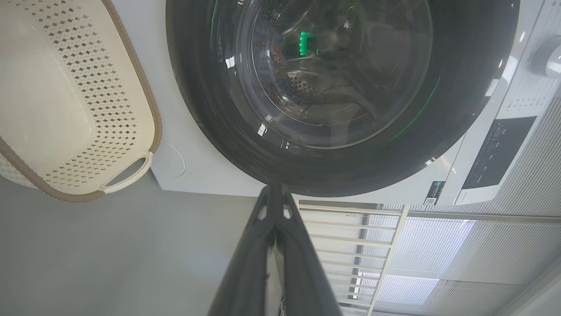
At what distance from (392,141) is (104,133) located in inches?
19.36

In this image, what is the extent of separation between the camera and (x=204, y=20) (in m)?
0.279

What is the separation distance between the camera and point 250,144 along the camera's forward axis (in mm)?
382

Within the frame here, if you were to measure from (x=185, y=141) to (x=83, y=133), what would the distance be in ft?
0.578

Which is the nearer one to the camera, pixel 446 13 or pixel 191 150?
pixel 446 13

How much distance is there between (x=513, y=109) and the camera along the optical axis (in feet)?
0.994

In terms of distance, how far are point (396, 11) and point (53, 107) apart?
55.6cm

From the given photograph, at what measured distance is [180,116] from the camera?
1.295 ft

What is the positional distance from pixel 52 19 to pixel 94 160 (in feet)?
0.707

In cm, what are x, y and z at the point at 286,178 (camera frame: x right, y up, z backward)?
(1.4, -5.0, -39.7)

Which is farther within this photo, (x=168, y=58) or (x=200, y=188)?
(x=200, y=188)

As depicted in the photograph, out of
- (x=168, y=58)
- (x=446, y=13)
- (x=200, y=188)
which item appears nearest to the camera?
(x=446, y=13)

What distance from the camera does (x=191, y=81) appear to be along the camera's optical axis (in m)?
0.319

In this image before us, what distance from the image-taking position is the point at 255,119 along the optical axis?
0.385 meters

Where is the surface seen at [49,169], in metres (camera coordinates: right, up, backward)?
(-0.367, -0.030, -0.328)

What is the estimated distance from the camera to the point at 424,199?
0.420 metres

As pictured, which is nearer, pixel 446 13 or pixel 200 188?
pixel 446 13

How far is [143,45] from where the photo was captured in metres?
0.330

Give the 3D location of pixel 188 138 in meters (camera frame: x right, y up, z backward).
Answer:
(-0.178, 0.024, -0.422)

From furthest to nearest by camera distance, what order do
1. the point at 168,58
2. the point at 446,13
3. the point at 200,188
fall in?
the point at 200,188 > the point at 168,58 > the point at 446,13

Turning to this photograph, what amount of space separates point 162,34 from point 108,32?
3.16 inches

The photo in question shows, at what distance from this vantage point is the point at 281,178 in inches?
15.76

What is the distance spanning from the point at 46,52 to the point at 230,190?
0.392m
